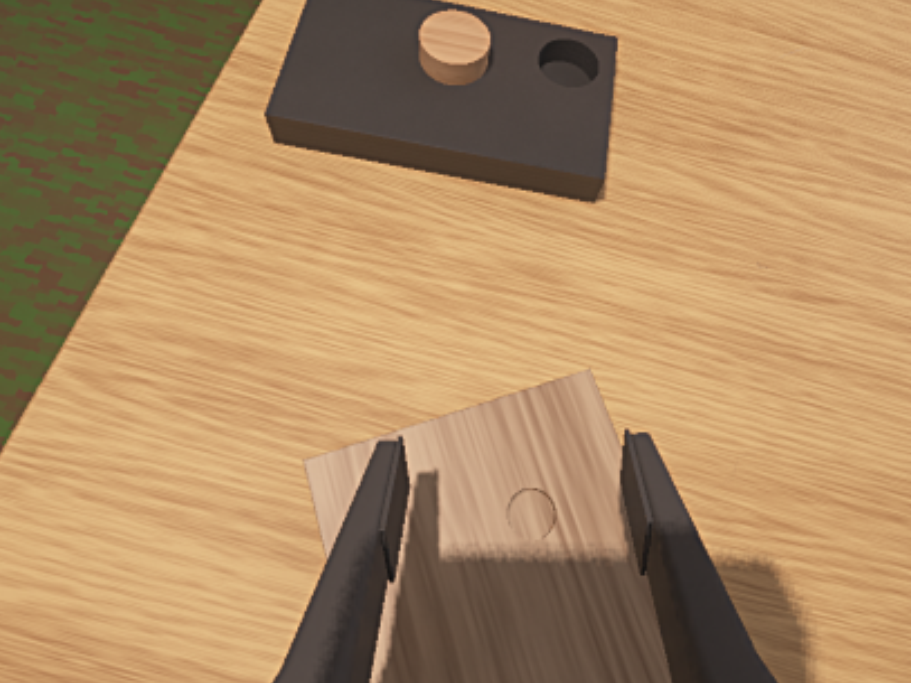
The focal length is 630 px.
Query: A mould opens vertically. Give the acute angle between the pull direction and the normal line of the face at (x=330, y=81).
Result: 0°
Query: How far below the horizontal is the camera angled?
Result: 71°
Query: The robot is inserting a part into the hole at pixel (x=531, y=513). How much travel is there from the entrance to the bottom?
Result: 0.4 cm
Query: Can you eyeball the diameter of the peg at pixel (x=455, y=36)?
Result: 2.4 cm
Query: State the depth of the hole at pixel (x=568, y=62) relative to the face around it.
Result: 1.1 cm
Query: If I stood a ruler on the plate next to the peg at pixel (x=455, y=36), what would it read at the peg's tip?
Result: 1.0 cm
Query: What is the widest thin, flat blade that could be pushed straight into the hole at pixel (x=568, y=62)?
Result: 2.3 cm
